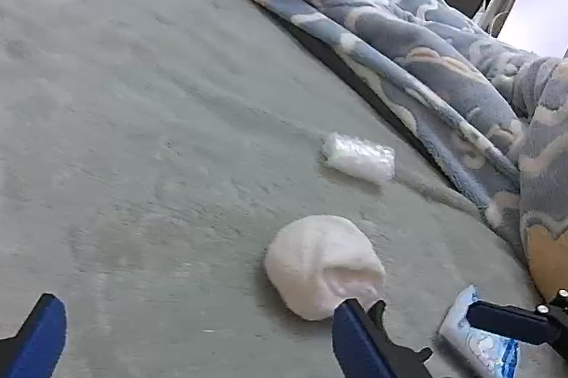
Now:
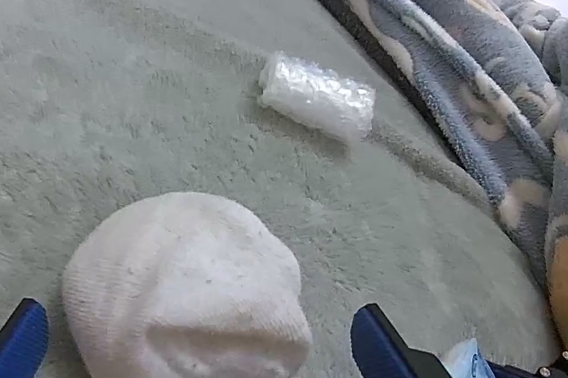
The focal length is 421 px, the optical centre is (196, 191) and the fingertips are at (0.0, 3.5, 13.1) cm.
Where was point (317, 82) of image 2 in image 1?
[359, 149]
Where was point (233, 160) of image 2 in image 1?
[321, 201]
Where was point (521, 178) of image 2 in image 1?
[500, 191]
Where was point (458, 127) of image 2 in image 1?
[451, 163]
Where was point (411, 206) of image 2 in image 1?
[426, 219]
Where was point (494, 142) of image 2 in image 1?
[478, 169]
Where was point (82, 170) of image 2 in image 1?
[247, 212]
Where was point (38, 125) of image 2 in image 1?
[211, 189]
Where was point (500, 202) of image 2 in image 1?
[486, 210]
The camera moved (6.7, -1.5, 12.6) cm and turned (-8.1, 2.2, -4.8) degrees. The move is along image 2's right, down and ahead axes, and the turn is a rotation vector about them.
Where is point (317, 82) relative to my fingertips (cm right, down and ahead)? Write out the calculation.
In image 1: (359, 149)
Lens distortion: too large to triangulate
Depth ≈ 20.1 cm
Right of the camera ≈ 6.1 cm
Down from the camera ≈ -5.5 cm
From the fingertips = (right, down, depth) − fingertips = (6.1, -5.5, 20.1) − (0.0, 3.5, 13.1) = (6.1, -9.0, 7.0) cm
Is that point where the fingertips would close? no
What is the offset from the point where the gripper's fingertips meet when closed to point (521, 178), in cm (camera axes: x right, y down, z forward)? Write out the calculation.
In image 1: (500, 191)
Lens distortion: too large to triangulate
Depth ≈ 23.9 cm
Right of the camera ≈ 23.8 cm
Down from the camera ≈ -0.9 cm
From the fingertips = (right, down, depth) − fingertips = (23.8, -0.9, 23.9) − (0.0, 3.5, 13.1) = (23.8, -4.4, 10.8) cm
Is that point where the fingertips would close? no
